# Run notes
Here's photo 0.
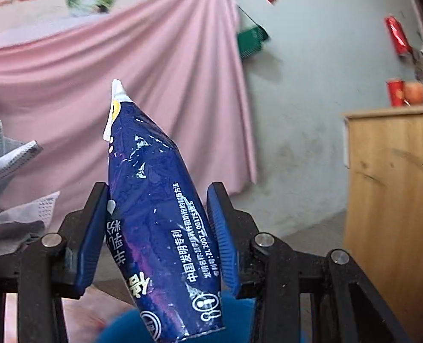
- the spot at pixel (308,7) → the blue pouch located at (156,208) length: 186.0 centimeters
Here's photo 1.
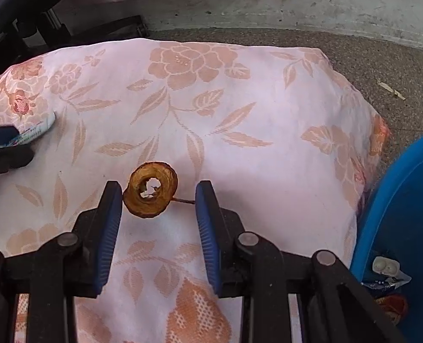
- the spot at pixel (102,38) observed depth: 86.5 centimeters
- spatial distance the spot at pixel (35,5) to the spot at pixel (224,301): 65.8 centimeters
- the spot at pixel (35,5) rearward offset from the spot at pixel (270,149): 26.5 centimeters
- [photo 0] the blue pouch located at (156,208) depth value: 10.2 centimeters
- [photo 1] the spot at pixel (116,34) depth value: 92.3 centimeters
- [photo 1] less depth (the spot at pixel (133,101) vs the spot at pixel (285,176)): the spot at pixel (285,176)
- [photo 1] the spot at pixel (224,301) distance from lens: 10.2 centimeters
